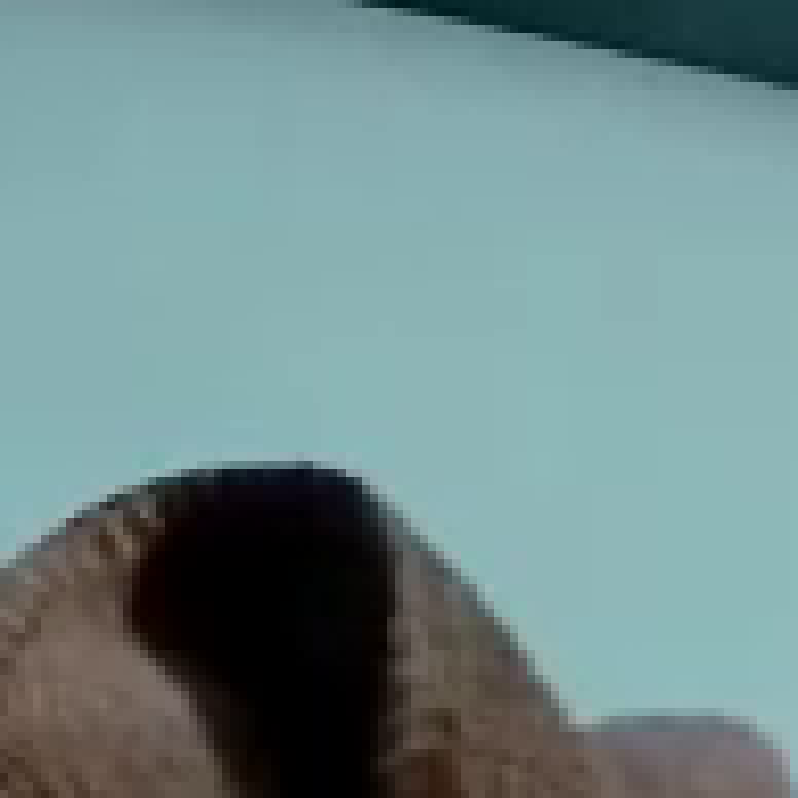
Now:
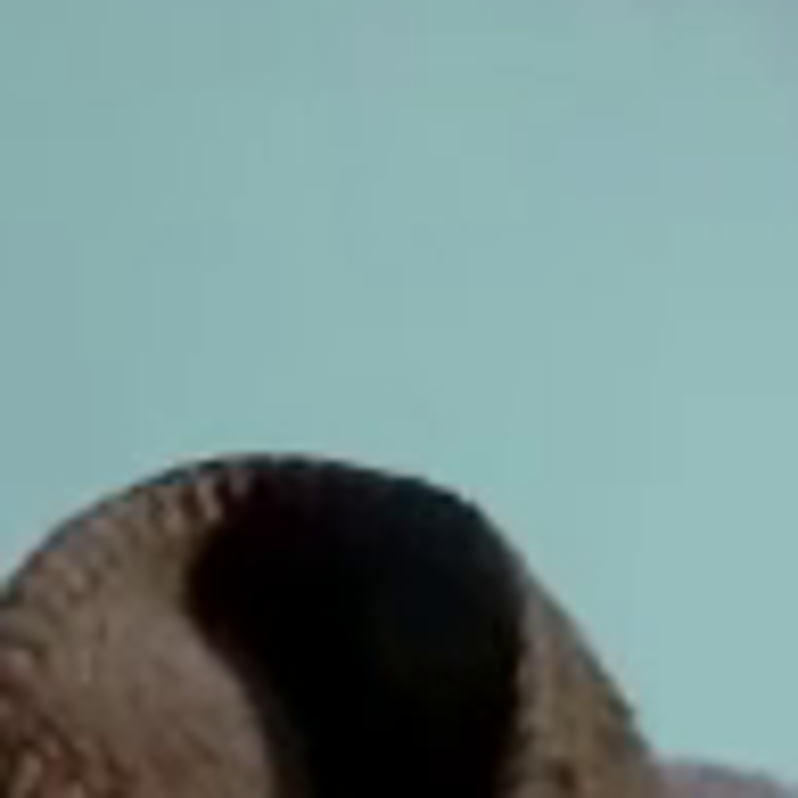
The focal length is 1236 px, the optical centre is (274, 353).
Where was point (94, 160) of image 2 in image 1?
out of view
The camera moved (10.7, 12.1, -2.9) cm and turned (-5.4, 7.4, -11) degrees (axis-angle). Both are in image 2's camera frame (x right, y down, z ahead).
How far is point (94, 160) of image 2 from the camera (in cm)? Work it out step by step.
Match in image 1: out of view, so can't triangulate
Estimated depth ≈ 17.5 cm
